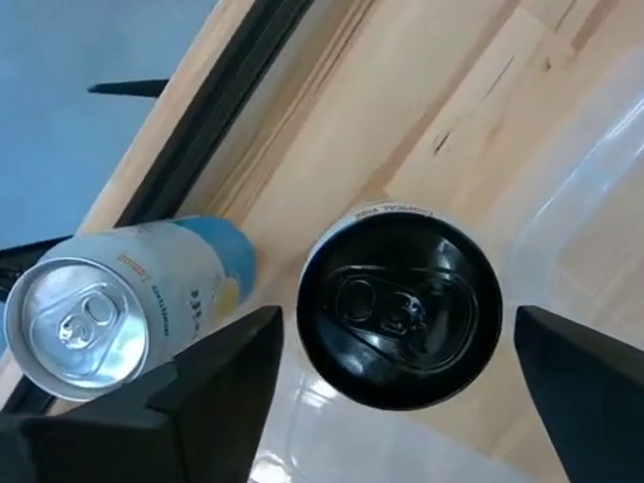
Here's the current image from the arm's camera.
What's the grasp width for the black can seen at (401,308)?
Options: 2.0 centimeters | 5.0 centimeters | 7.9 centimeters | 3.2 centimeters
5.0 centimeters
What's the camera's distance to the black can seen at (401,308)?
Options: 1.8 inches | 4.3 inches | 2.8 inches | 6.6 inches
4.3 inches
